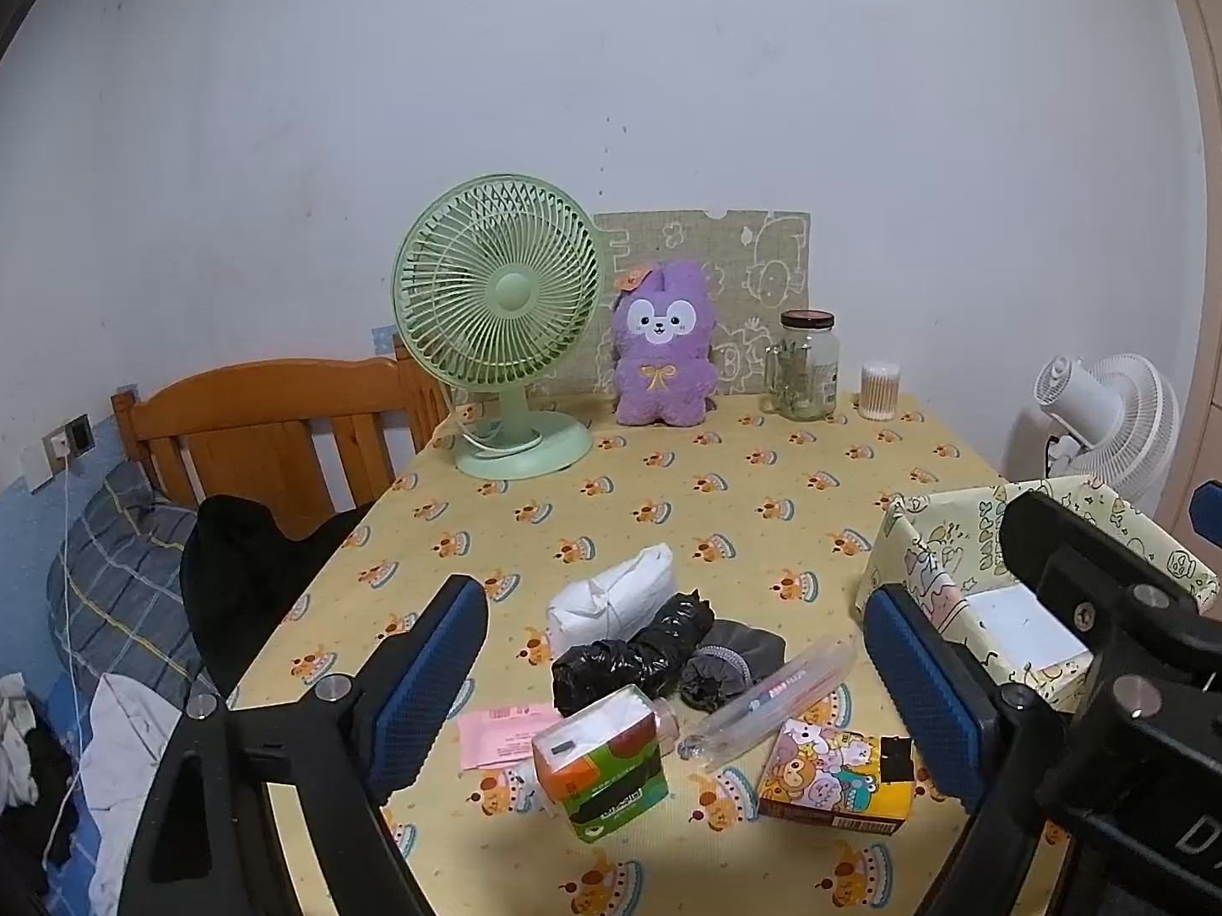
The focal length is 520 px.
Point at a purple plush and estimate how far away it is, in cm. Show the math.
Position in the image: (662, 357)
Endpoints: (614, 345), (711, 342)
Apparent span = √((711 - 614)² + (345 - 342)²) = 97 px
Actual span ≈ 12.9 cm
Depth = focal length × actual span / apparent span = 520 × 12.9 / 97 = 69.2 cm
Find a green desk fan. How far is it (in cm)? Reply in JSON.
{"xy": [497, 322], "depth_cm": 45.4}
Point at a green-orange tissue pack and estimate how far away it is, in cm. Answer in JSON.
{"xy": [600, 772], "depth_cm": 18.1}
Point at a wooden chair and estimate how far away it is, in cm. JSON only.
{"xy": [270, 431], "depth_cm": 73.9}
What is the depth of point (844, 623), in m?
0.334
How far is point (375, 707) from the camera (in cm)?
6.6
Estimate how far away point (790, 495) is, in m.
0.504
